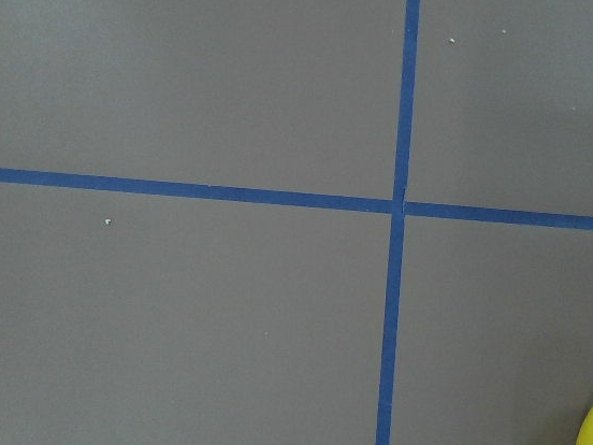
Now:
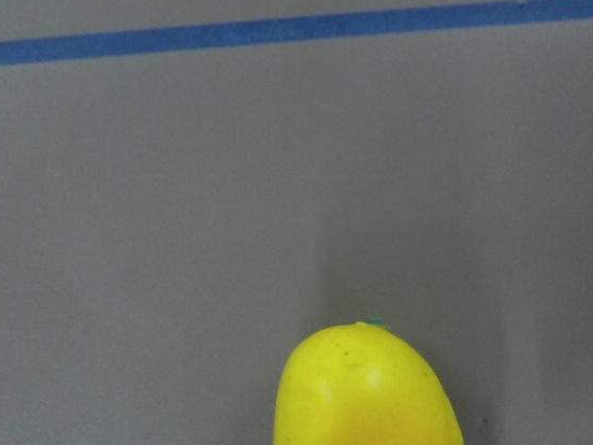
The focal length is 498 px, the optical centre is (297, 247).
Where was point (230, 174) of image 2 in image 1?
[554, 298]
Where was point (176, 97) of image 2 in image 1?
[530, 250]
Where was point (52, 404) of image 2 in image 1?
[436, 410]
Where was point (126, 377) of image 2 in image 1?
[480, 401]
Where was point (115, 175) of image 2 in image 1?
[490, 288]
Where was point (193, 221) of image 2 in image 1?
[530, 320]
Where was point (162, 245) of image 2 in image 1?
[511, 331]
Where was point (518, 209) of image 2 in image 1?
out of view
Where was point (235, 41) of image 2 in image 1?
[567, 225]
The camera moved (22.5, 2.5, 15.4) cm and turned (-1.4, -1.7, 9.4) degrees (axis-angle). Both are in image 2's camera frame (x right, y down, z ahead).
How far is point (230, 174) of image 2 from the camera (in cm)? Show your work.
In image 1: (554, 298)
Lens distortion: small
With the camera's turn undone = (554, 298) rotated by (1.4, 1.7, -9.4) degrees = (577, 242)
Disparity in x = 577 - 230 = 347 px
Pixels from centre = 577 - 297 = 280 px
Depth = (focal length * move right - pixels from centre * move ahead) / disparity = (498 * 22.5 - 280 * 15.4) / 347 = (11205 - 4312) / 347 = 6893 / 347 = 19.9 cm
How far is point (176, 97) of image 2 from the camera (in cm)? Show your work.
In image 1: (530, 250)
Lens distortion: small
With the camera's turn undone = (530, 250) rotated by (1.4, 1.7, -9.4) degrees = (545, 198)
Disparity in x = 545 - 176 = 369 px
Pixels from centre = 545 - 297 = 248 px
Depth = (focal length * move right - pixels from centre * move ahead) / disparity = (498 * 22.5 - 248 * 15.4) / 369 = (11205 - 3819.2) / 369 = 7385.8 / 369 = 20.0 cm
